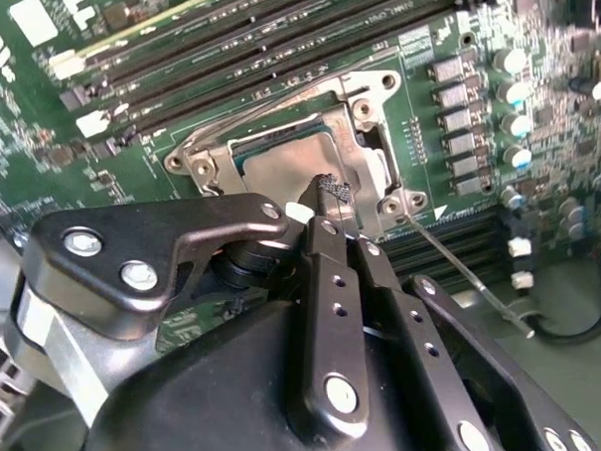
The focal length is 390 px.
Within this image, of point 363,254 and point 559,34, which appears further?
point 559,34

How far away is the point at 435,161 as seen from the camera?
0.563 feet

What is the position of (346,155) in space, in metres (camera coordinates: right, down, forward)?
(0.017, -0.027, 0.150)

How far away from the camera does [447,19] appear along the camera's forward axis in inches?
5.64

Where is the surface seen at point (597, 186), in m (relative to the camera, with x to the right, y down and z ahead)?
(0.135, -0.018, 0.179)

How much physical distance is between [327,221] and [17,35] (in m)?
0.132

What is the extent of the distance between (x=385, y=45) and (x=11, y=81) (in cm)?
14.4

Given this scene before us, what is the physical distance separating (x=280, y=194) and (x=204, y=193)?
0.033 m

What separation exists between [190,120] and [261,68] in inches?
1.42

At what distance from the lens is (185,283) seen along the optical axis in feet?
0.313

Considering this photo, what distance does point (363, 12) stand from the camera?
13.8 centimetres

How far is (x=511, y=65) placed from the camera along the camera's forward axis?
0.475 ft

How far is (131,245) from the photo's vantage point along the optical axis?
3.03 inches

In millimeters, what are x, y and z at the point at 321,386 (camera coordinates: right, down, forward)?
(3, 26, 63)

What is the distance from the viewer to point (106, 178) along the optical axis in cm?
16.9

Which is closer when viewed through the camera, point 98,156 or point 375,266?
point 375,266

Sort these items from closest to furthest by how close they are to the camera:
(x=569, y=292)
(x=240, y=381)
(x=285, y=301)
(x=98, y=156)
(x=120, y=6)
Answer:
(x=240, y=381)
(x=285, y=301)
(x=120, y=6)
(x=98, y=156)
(x=569, y=292)

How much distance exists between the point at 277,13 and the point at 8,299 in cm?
21.5

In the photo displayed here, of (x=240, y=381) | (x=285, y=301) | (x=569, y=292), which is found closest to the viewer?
(x=240, y=381)

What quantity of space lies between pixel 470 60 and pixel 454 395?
0.128 m

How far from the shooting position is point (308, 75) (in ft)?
0.495

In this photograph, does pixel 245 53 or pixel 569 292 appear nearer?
pixel 245 53

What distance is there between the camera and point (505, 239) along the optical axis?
17.9 cm
